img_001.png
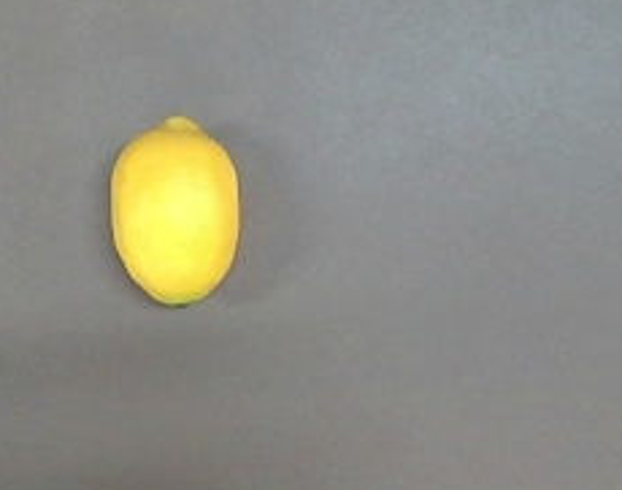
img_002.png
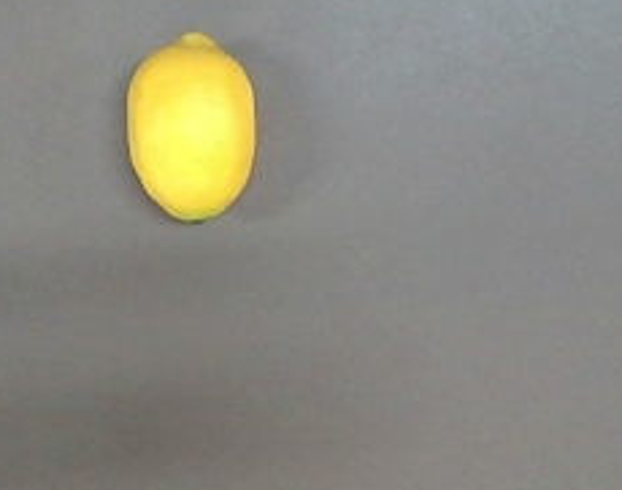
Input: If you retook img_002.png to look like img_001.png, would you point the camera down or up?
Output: up
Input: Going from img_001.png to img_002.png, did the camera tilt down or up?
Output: down
